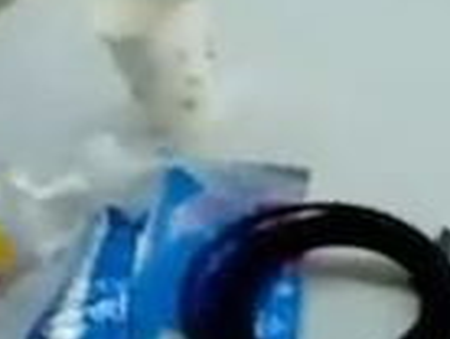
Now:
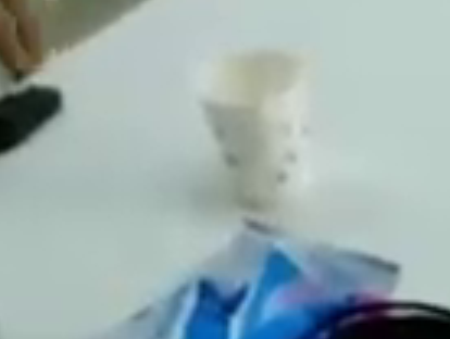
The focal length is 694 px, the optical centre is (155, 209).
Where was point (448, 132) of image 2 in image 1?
[358, 44]
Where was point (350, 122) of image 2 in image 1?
[260, 47]
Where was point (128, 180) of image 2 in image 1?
[44, 131]
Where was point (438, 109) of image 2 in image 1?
[348, 24]
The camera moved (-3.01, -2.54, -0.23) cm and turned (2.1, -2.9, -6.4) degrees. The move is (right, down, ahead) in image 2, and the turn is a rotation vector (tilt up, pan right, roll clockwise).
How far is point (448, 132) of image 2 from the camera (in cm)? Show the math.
Same point in image 1: (358, 44)
Lens distortion: too large to triangulate
Estimated depth ≈ 44.8 cm
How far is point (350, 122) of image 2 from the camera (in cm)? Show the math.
Same point in image 1: (260, 47)
Lens distortion: too large to triangulate
Estimated depth ≈ 49.1 cm
